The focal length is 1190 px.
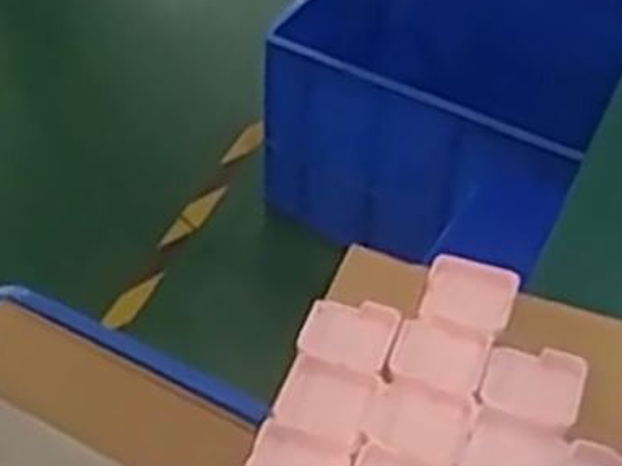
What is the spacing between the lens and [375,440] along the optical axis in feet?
2.663

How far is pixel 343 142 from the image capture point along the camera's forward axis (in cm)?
187.7

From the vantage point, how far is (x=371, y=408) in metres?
0.831

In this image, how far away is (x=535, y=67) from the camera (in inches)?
83.65

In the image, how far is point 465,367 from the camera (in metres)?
0.854

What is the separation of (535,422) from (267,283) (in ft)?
4.156

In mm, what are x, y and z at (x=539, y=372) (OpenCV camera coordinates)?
(152, 93, 857)

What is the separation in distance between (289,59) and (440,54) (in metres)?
0.459

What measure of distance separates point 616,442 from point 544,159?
912 mm

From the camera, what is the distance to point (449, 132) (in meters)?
1.762

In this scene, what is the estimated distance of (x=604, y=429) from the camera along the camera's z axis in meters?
0.827

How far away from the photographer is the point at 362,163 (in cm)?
187.3

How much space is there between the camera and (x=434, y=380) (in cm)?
84.3

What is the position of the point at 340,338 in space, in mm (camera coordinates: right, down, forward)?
(19, 74, 870)

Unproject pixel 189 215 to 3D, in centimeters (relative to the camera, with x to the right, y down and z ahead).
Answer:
(-21.3, -3.1, 208.8)

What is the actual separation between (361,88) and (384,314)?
0.969 metres

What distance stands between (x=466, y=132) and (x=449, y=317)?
0.888m
